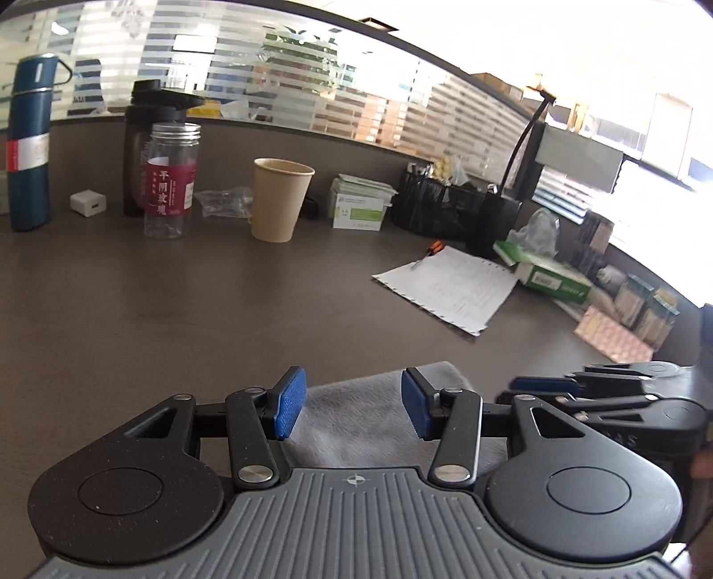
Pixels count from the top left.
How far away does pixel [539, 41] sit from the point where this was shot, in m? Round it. 2.60 m.
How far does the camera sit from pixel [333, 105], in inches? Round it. 20 in.
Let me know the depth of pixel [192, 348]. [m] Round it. 0.22 m.
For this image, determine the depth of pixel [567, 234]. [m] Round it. 0.69 m.
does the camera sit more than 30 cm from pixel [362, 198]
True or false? True.
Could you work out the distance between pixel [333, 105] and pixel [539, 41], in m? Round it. 4.08 m.
